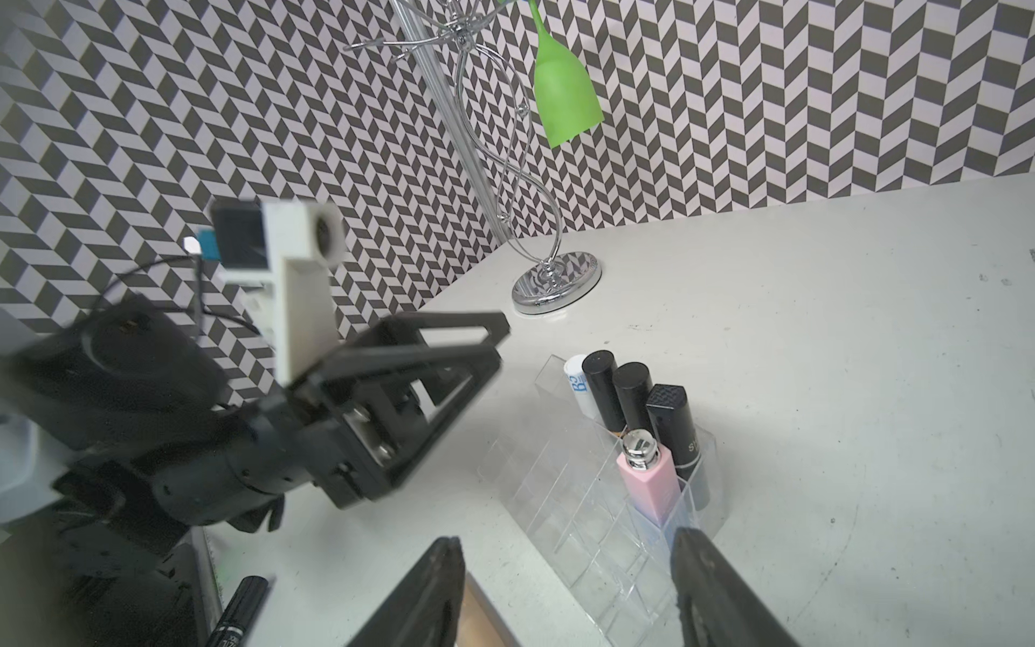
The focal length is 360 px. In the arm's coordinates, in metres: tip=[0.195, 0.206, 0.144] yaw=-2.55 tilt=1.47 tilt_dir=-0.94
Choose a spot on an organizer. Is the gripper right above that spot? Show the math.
Organizer: at (587, 502)
Spot straight below the gripper: below the image
Error right in the image: about -0.022 m
Error up in the image: about 0.110 m
Image right, in the arm's axes = (cos(yaw), sin(yaw)) = (cos(-2.55), sin(-2.55)) = (-0.830, -0.558)
Image up, in the arm's axes = (-sin(yaw), cos(yaw)) = (0.558, -0.830)
Move = error right * image right + error up * image up = -0.022 * (-0.830, -0.558) + 0.110 * (0.558, -0.830) = (0.080, -0.079) m
Target = tip + move = (0.195, 0.206) + (0.080, -0.079) = (0.275, 0.127) m
Length of the move = sqrt(0.080^2 + (-0.079)^2) = 0.112 m
Lined up (within 0.02 m)? 0.112 >= 0.02, so no
